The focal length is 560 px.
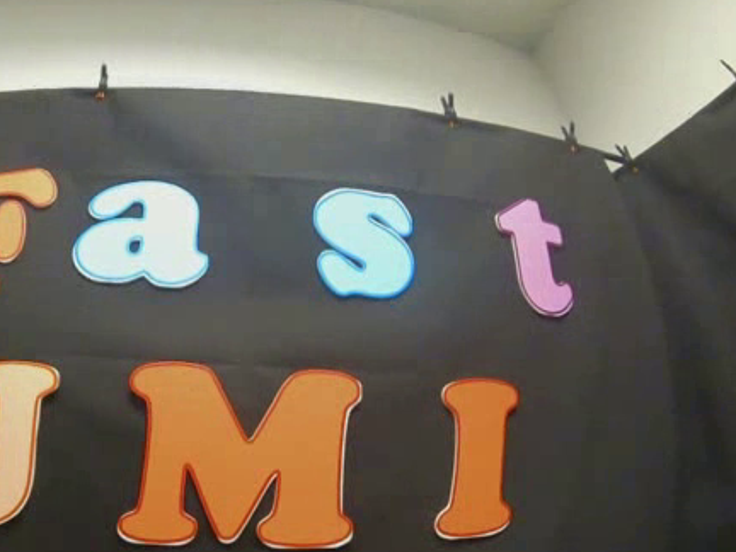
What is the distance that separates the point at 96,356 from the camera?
742 mm

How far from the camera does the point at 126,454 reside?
2.294ft

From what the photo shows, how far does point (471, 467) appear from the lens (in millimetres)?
871

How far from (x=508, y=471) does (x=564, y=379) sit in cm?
23.1

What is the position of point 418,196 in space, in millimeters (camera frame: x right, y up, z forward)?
(108, 174, 1077)

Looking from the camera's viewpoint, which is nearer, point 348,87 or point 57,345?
point 57,345

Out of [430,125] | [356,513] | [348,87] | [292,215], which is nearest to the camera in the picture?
[356,513]

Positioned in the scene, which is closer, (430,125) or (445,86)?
(430,125)

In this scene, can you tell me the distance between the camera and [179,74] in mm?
2061

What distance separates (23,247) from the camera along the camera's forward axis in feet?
2.56

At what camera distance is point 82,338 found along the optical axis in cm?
74.7

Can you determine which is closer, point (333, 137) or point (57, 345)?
point (57, 345)

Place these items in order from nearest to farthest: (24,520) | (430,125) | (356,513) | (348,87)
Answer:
1. (24,520)
2. (356,513)
3. (430,125)
4. (348,87)

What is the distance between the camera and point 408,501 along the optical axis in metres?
0.81

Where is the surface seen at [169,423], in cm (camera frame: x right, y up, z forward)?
(-28.6, -24.9, 73.7)

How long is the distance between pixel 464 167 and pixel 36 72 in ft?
5.92

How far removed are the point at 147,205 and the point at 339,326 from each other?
0.40 m

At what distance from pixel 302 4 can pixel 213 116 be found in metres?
1.86

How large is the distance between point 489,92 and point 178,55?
4.805 ft

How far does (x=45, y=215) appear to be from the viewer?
82.0 cm

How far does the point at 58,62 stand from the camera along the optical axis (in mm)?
1897

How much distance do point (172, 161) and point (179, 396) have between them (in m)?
0.50

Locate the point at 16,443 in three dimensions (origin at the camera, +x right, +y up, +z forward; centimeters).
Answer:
(-50.3, -28.2, 63.9)
